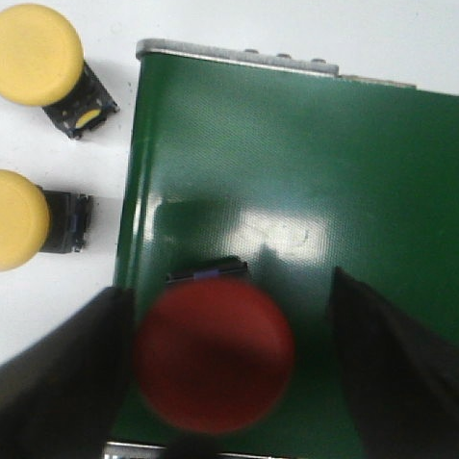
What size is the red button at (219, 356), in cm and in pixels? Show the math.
Real size ≈ 4.2 cm
Edges: (135, 356), (293, 356)
Size in the image = 293 - 135 = 158 px
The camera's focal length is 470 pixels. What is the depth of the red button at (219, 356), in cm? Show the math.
Distance = focal length × real size / size in the image = 470 × 4.2 / 158 = 12.5 cm
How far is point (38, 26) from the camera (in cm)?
17.9
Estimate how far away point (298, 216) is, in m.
0.19
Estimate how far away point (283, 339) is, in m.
0.13
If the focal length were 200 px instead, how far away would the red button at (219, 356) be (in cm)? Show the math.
Distance = focal length × real size / size in the image = 200 × 4.2 / 158 = 5.3 cm
